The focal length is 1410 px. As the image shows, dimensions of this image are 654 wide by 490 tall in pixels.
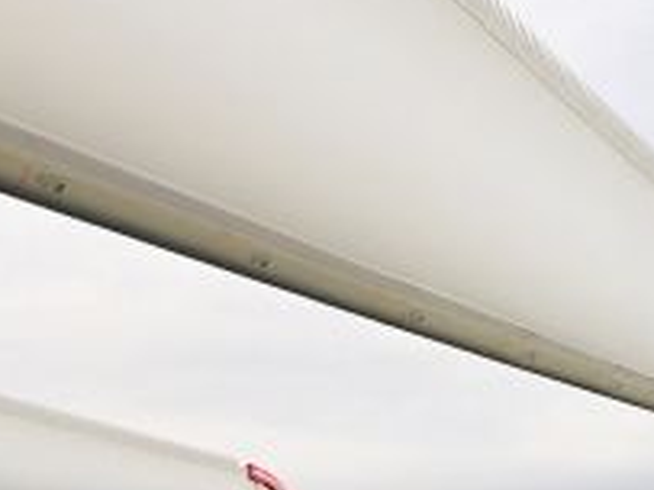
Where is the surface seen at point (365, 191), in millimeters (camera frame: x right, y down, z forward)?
(118, -177, 4807)

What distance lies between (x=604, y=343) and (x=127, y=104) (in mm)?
2813

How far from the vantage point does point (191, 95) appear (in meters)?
4.11

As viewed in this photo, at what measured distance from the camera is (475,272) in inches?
213

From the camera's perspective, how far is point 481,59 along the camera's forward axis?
16.0ft

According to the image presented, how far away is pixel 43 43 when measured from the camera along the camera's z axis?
12.0ft

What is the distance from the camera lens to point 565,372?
6.41m

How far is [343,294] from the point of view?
17.5ft

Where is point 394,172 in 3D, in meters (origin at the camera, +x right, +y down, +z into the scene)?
(0.21, -0.24, 4.81)

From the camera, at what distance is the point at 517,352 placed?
6.13 m

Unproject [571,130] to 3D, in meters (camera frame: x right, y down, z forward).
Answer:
(0.86, -0.41, 5.36)

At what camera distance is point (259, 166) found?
14.6ft

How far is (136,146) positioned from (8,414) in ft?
18.3

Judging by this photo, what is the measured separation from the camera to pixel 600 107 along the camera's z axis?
213 inches
